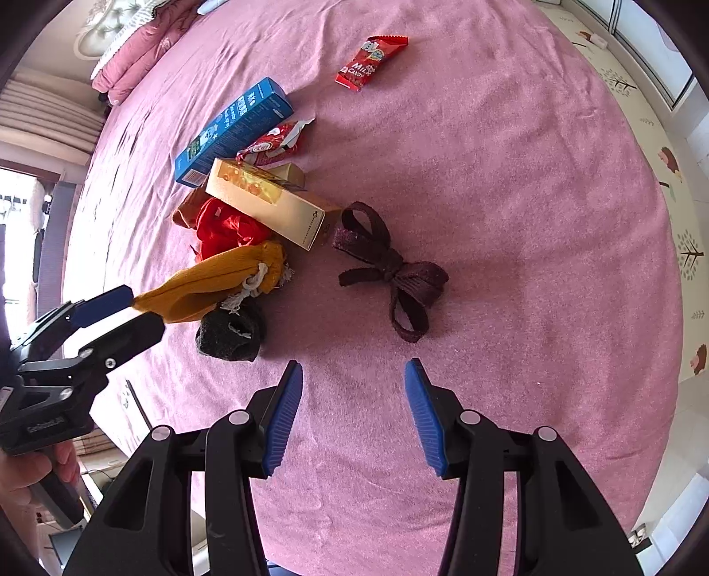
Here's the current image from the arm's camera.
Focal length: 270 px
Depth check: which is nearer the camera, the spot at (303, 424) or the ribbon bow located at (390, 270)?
the ribbon bow located at (390, 270)

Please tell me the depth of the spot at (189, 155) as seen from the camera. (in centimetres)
27.2 cm

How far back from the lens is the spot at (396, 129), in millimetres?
218 mm

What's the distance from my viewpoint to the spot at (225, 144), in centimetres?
26.8 cm

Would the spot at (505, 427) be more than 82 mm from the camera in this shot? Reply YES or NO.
YES

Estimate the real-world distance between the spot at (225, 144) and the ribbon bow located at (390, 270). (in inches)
10.2 in

